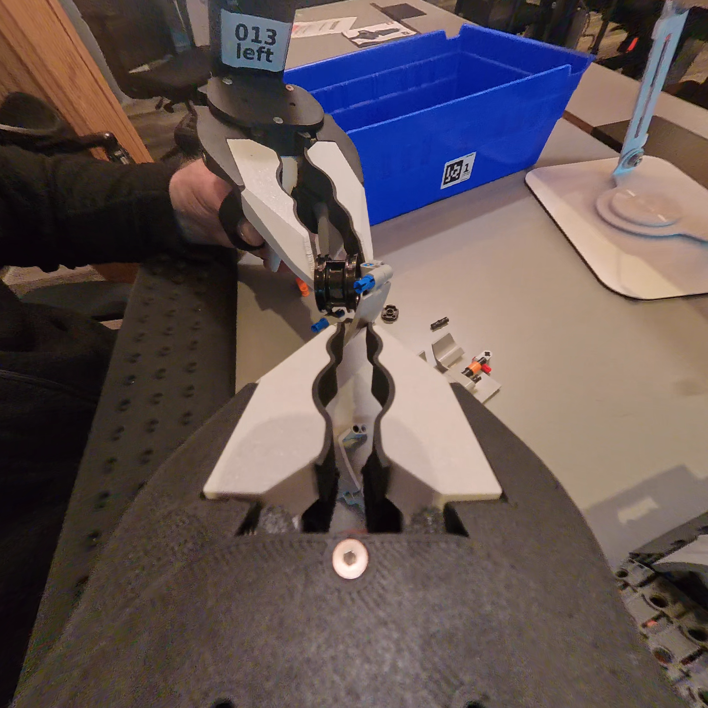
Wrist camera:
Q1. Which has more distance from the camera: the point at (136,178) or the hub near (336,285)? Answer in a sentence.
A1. From the camera's viewpoint, the farther of the hub near (336,285) and the point at (136,178) is the point at (136,178).

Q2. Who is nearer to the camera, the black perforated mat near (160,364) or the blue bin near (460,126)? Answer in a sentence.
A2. The nearer to the camera, of the black perforated mat near (160,364) and the blue bin near (460,126), is the black perforated mat.

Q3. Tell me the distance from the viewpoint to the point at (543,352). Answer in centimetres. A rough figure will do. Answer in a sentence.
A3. The photo places the point at (543,352) at a depth of 24 centimeters.

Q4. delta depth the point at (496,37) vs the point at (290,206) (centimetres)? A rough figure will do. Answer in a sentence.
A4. Measured from the camera, the point at (496,37) sits behind the point at (290,206) by 21 centimeters.

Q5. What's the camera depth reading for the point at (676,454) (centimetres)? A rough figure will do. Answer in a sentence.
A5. The estimated depth of the point at (676,454) from the camera is 19 centimeters.

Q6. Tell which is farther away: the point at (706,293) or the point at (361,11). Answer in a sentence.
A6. Between the point at (706,293) and the point at (361,11), the more distant from the lens is the point at (361,11).

